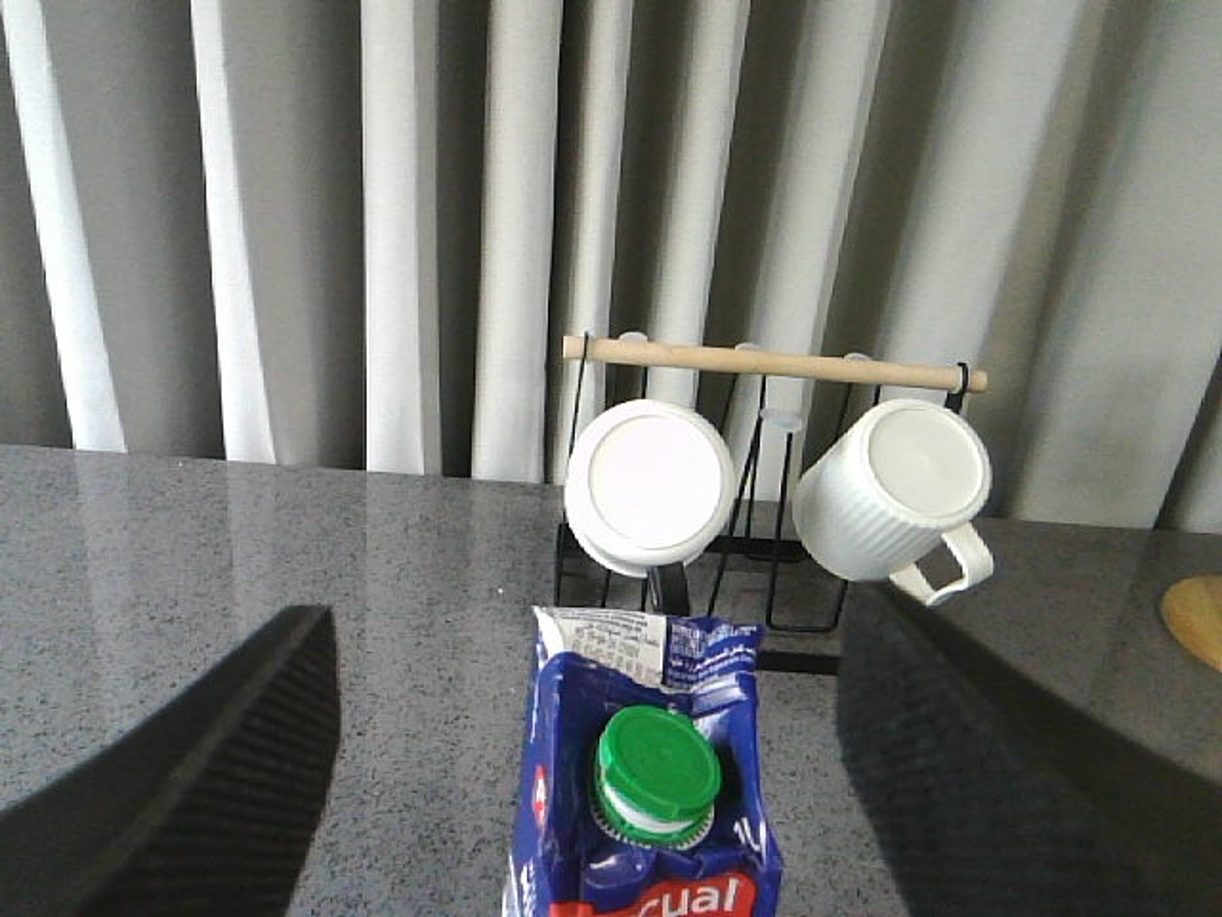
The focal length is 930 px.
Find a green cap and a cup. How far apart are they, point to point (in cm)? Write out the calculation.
Green cap: at (659, 772), depth ≈ 22.1 cm
Cup: at (902, 486), depth ≈ 48.6 cm
Difference in the image plane ≈ 14.7 cm
Depth difference = 48.6 - 22.1 = 26.5 cm
Straight-line distance = √(difference in the image plane² + depth difference²) = √(14.7² + 26.5²) = 30.3 cm
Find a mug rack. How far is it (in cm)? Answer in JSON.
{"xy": [663, 591], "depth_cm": 48.9}
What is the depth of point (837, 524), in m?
0.523
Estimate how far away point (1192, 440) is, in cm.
73.7
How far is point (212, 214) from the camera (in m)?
0.649
